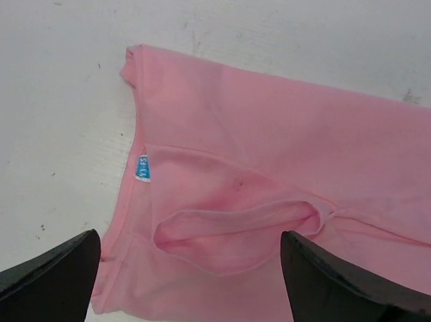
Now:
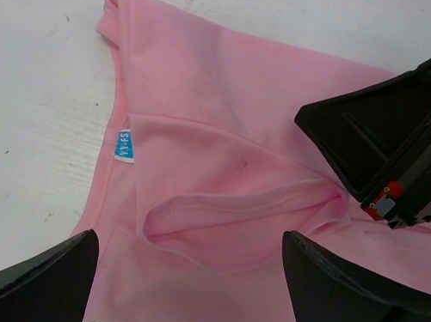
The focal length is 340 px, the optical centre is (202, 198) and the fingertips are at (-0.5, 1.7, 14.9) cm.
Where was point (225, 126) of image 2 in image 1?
[223, 153]
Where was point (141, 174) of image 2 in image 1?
[154, 193]
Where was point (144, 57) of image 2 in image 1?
[156, 99]
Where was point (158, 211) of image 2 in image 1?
[166, 224]
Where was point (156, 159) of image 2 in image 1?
[166, 180]
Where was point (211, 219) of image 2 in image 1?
[211, 230]
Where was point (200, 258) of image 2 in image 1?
[202, 262]
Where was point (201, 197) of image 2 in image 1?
[200, 213]
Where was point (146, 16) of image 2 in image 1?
[157, 66]
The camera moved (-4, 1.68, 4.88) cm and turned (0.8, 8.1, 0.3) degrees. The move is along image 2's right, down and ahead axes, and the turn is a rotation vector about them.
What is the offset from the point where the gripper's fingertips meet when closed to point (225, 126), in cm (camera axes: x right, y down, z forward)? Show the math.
Same point in image 1: (223, 153)
Lens distortion: small
With the camera's turn undone = (223, 153) rotated by (-0.8, -8.1, -0.3) degrees = (175, 158)
Parallax in x = 175 - 225 = -50 px
Pixels from centre = 175 - 202 = -27 px
Depth = (focal length · move right - pixels from centre · move ahead) / parallax = (340 · (-4) - (-27) · 4.88) / (-50) = (-1360 - (-131.76)) / (-50) = -1228.24 / (-50) = 24.6 cm
Right of the camera = (x - centre x) · depth / focal length = (225 - 202) · 24.6 / 340 = 1.7 cm
Down from the camera = (y - centre y) · depth / focal length = (126 - 198) · 24.6 / 340 = -5.2 cm
From the fingertips = (right, down, depth) - fingertips = (1.7, -5.2, 24.6) - (-0.5, 1.7, 14.9) = (2.2, -6.9, 9.7) cm
Between the fingers? no
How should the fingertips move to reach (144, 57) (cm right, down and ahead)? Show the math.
Same point in image 1: (156, 99)
Lens distortion: small
With the camera's turn undone = (156, 99) rotated by (-0.8, -8.1, -0.3) degrees = (106, 102)
Parallax in y = 102 - 57 = 45 px
Pixels from centre = 102 - 198 = -96 px
Depth = (focal length · move down - pixels from centre · move ahead) / parallax = (340 · 1.68 - (-96) · 4.88) / 45 = (571.2 - (-468.48)) / 45 = 1039.68 / 45 = 23.1 cm
Right of the camera = (x - centre x) · depth / focal length = (144 - 202) · 23.1 / 340 = -3.9 cm
Down from the camera = (y - centre y) · depth / focal length = (57 - 198) · 23.1 / 340 = -9.6 cm
From the fingertips = (right, down, depth) - fingertips = (-3.9, -9.6, 23.1) - (-0.5, 1.7, 14.9) = (-3.4, -11.3, 8.2) cm
Between the fingers? no
